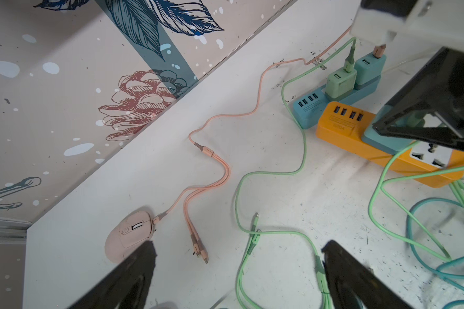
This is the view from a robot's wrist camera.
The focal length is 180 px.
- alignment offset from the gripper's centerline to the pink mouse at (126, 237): 208 mm left, 198 mm down
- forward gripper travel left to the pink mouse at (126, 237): 161 mm
